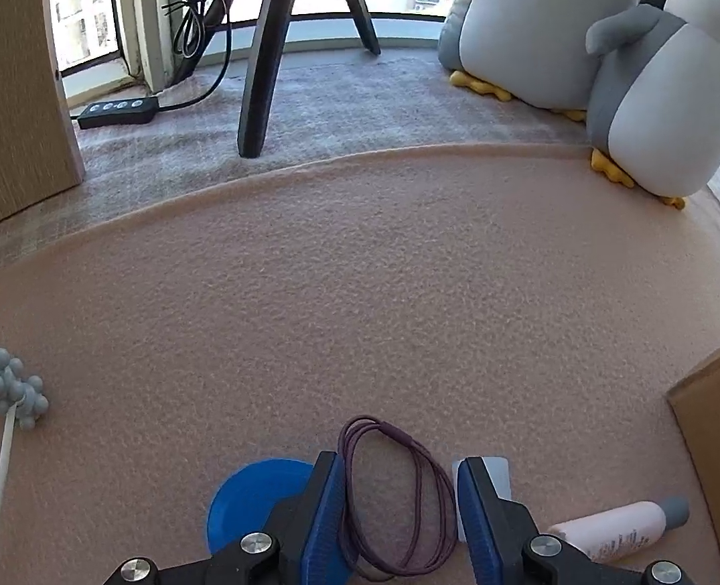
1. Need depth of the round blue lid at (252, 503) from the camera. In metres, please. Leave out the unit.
0.114
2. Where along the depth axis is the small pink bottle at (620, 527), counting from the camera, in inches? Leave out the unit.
4.4
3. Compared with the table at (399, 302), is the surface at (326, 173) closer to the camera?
No.
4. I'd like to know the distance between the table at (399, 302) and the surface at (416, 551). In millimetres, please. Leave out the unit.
103
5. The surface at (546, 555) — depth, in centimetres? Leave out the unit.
6.5
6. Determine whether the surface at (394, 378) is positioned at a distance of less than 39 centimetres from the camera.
Yes.
